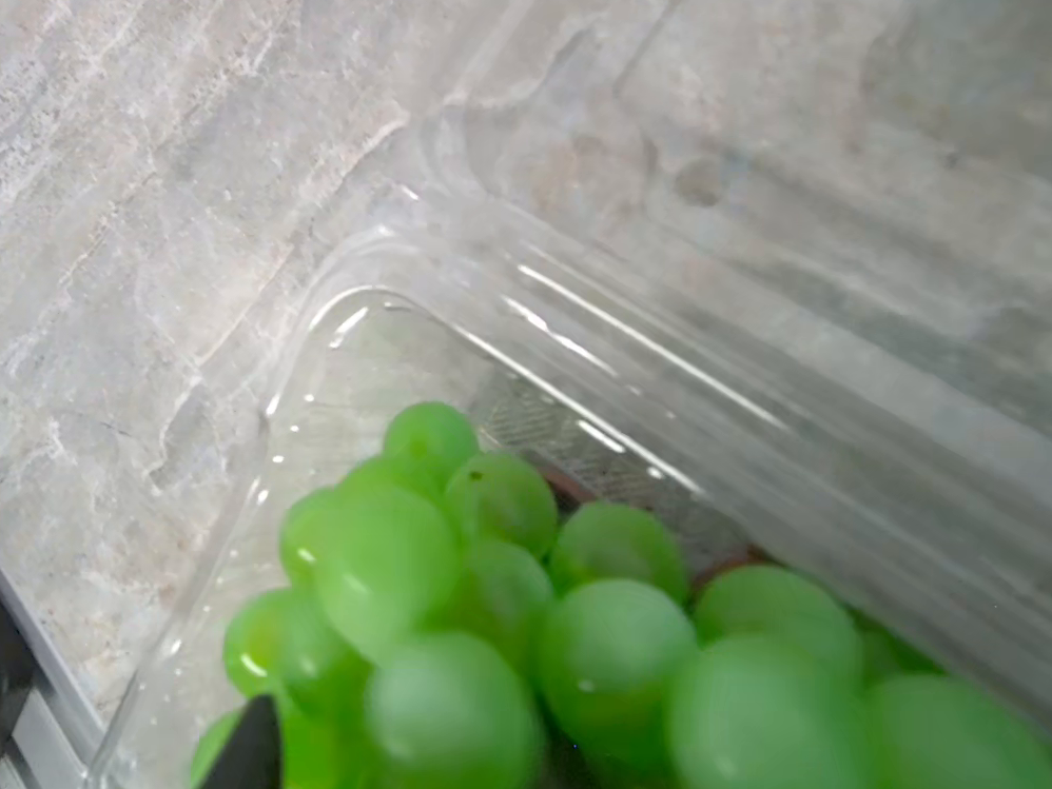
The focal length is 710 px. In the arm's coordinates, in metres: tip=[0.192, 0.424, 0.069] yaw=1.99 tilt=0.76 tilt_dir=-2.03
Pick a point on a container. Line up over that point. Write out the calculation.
Container: pixel (928, 223)
Going straight down, the gripper lands at: (431, 735)
Error right in the image ≈ 0.062 m
Error up in the image ≈ 0.070 m
Image right, in the arm's axes = (cos(yaw), sin(yaw)) = (cos(1.99), sin(1.99)) = (-0.407, 0.913)
Image up, in the arm's axes = (-sin(yaw), cos(yaw)) = (-0.913, -0.407)
Move = error right × image right + error up × image up = 0.062 × (-0.407, 0.913) + 0.070 × (-0.913, -0.407) = (-0.089, 0.028) m
Goal = tip + move = (0.192, 0.424) + (-0.089, 0.028) = (0.103, 0.452) m
Distance to move = √((-0.089)² + 0.028²) = 0.093 m
Already lined up (within 0.02 m)? 0.093 ≥ 0.02, so no
